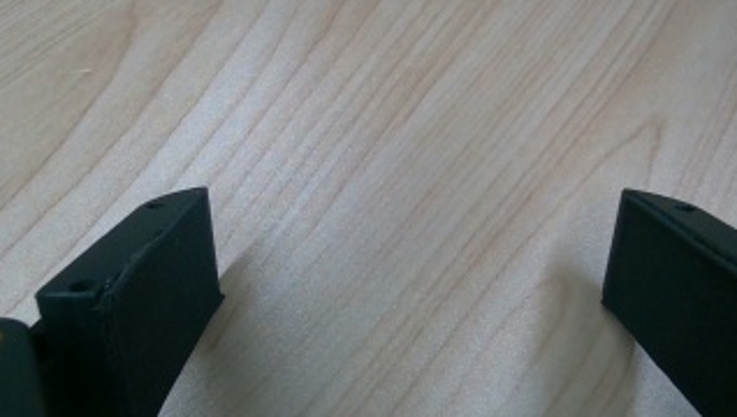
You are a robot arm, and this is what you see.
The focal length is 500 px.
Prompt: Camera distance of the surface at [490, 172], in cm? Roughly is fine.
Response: It's about 12 centimetres away.

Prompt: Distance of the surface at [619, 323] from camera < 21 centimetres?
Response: Yes.

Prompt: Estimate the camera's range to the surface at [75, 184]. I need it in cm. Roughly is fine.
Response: Roughly 11 centimetres.

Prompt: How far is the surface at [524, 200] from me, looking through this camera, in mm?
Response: Maybe 112 millimetres.

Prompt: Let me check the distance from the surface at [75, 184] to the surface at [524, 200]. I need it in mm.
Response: About 101 millimetres.

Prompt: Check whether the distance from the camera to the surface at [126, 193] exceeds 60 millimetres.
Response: Yes.

